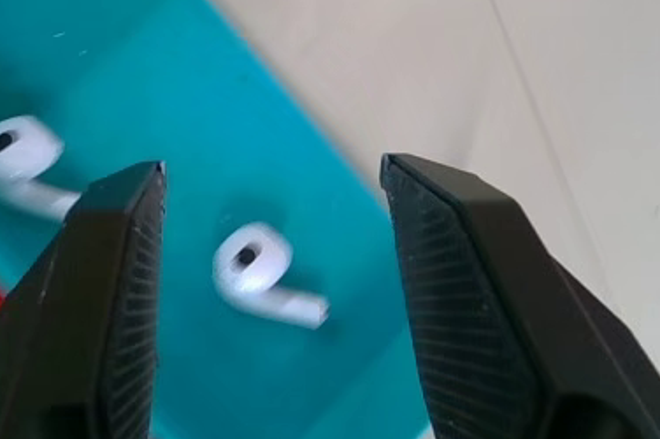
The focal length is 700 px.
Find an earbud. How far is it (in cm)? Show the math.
Position in the image: (253, 257)
Edges: (232, 235), (291, 323)
Apparent size = sqrt((291 - 232)^2 + (323 - 235)^2) = 106 px
Real size: about 3.2 cm
Depth = focal length * real size / apparent size = 700 * 3.2 / 106 = 21.1 cm
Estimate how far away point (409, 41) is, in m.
0.232
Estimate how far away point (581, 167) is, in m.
0.245
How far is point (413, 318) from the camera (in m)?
0.090
